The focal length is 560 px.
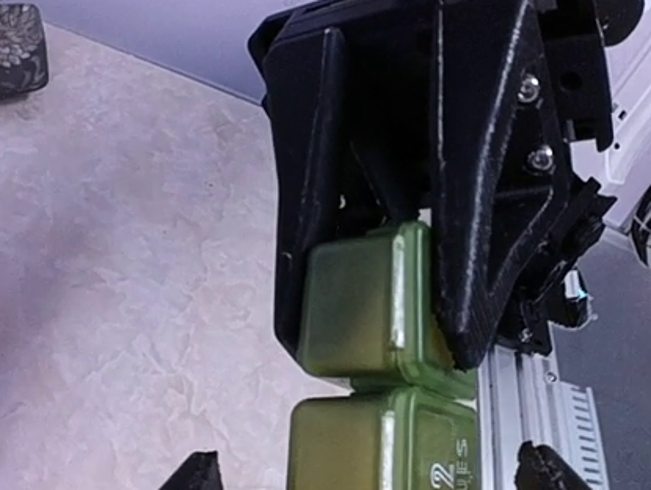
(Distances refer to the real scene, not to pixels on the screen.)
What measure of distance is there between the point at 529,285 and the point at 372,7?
446 millimetres

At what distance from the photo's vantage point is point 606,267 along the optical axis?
25.64 inches

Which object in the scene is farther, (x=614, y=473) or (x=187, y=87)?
(x=187, y=87)

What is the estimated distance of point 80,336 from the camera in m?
0.347

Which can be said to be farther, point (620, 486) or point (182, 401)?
point (620, 486)

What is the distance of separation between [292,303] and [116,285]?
322 mm

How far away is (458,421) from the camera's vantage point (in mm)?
97

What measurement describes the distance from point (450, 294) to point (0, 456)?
30.0 cm

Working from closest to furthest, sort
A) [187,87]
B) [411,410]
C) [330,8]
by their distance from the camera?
[411,410], [330,8], [187,87]

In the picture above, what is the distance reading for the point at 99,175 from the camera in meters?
0.457

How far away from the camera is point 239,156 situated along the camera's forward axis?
1.792 ft

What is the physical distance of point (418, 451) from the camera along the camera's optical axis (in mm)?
81

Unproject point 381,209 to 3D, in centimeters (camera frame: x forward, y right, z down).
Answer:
(13.9, 1.4, -0.9)

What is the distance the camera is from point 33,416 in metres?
0.295

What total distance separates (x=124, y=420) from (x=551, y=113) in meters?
0.300

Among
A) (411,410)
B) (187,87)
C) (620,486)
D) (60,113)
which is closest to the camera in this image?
(411,410)

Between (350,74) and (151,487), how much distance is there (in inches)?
10.72

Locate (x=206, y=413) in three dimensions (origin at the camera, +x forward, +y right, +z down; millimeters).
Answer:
(345, -78, 110)

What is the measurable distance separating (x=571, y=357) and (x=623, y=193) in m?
0.333

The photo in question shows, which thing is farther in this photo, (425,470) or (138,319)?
(138,319)

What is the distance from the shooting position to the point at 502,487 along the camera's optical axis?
0.376 meters

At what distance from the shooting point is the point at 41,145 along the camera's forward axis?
454 millimetres

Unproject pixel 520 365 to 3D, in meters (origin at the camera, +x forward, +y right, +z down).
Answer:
(0.476, 0.175, 0.111)
